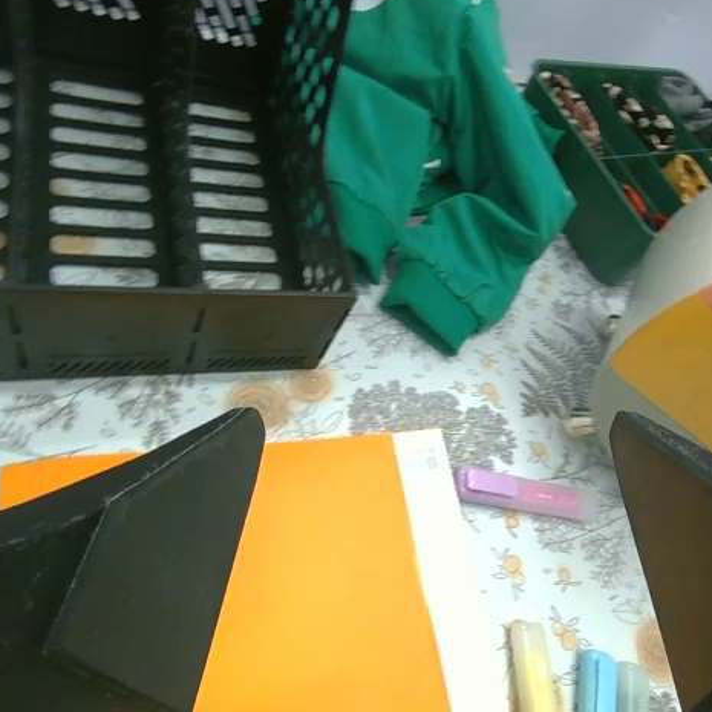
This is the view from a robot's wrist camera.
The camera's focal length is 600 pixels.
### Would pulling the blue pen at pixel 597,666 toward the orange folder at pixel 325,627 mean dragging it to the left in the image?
yes

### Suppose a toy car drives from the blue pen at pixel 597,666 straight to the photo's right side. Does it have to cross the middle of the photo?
no

